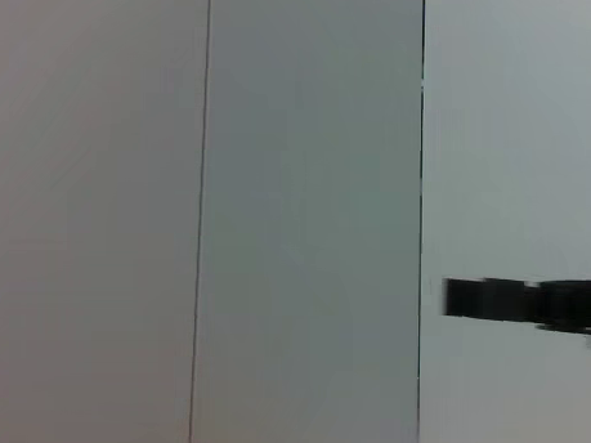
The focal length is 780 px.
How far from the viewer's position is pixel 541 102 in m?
0.851

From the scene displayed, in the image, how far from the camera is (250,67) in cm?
62.4

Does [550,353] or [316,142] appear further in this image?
[550,353]

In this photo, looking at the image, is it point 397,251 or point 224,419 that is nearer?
point 224,419

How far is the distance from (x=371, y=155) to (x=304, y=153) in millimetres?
134

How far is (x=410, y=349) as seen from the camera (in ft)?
2.874

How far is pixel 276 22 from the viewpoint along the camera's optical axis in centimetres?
65.7

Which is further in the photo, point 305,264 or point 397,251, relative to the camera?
point 397,251

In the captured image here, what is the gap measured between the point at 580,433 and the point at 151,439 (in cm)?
48.7

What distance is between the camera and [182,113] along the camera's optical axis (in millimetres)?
551

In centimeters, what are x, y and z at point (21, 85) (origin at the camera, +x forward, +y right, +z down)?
(43.6, -14.8, -7.4)

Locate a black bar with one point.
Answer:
[571, 304]

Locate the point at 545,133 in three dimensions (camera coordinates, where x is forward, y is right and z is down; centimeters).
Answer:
(84.6, 27.2, -9.6)

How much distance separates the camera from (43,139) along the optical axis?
1.467 ft

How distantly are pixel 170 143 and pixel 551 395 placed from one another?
1.676ft

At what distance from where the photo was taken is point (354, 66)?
2.552 ft

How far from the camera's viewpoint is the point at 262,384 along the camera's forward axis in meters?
0.626

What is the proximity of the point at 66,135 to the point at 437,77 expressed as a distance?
55.4cm
